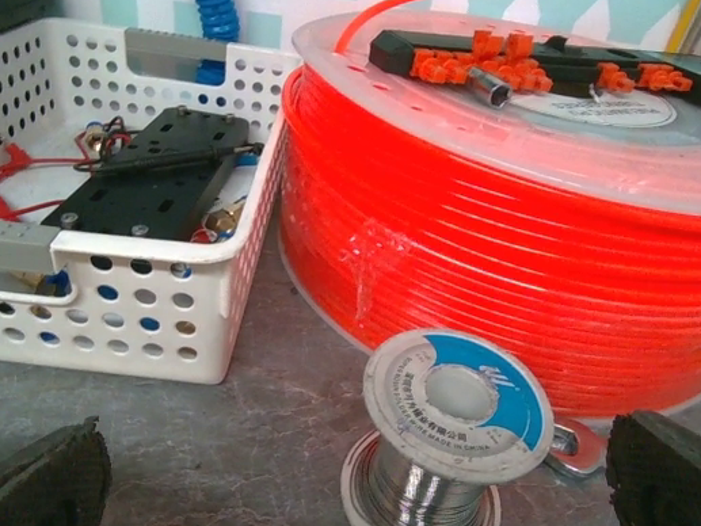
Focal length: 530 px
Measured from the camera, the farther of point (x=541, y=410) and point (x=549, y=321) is point (x=549, y=321).
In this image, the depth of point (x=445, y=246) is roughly 22.0 cm.
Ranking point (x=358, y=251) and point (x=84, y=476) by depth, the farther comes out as point (x=358, y=251).
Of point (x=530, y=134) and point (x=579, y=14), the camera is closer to point (x=530, y=134).
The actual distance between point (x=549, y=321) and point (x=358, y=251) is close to 8.9 cm.
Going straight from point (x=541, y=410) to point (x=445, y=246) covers 7.6 cm.
